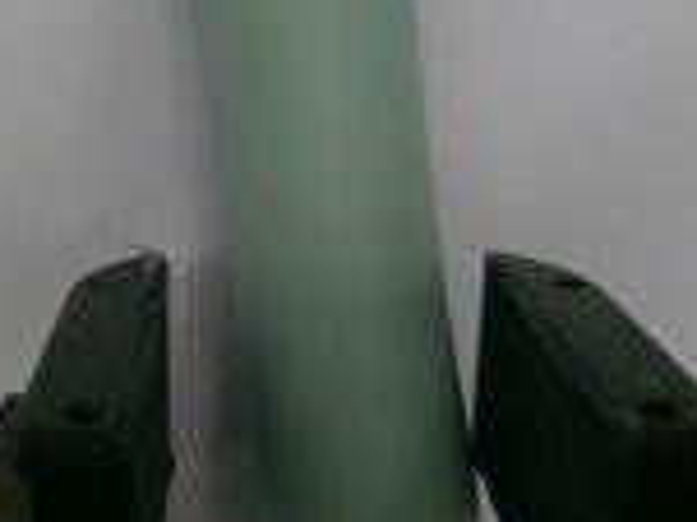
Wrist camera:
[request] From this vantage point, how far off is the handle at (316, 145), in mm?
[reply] 94 mm
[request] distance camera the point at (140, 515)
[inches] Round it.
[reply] 3 in
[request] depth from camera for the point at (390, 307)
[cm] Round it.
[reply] 9 cm
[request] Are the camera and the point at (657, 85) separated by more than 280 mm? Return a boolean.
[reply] false
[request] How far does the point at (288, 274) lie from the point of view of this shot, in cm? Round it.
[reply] 9 cm
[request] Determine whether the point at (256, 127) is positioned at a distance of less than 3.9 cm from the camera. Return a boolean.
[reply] false
